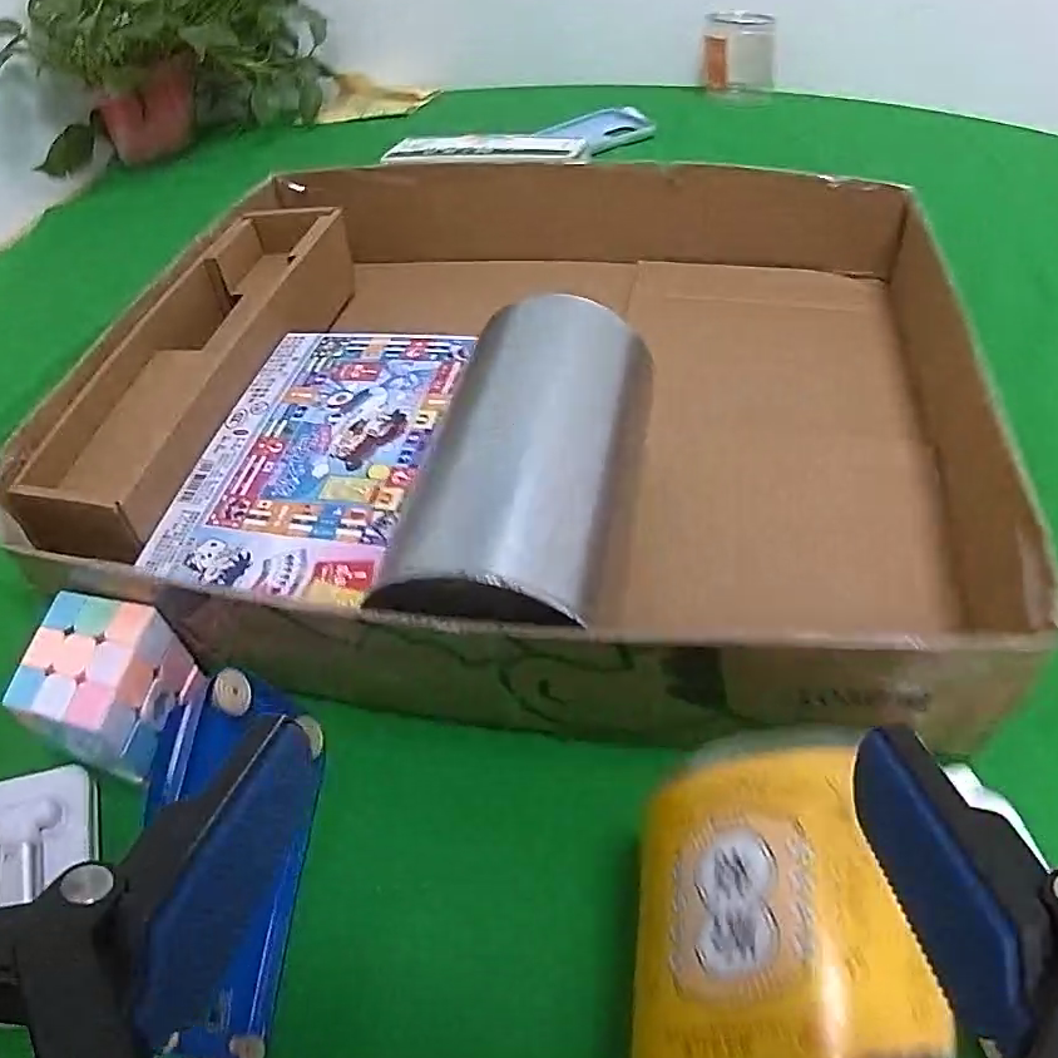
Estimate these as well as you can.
Measured horizontally, which side edge of the photo is a longer distance from the pastel puzzle cube located at [104, 670]: left or right?
[a] right
[b] left
-> a
To tow the pastel puzzle cube located at [104, 670] further from the centre of the photo, which side of it should the rope be tied to, right or left?
[a] right
[b] left
-> b
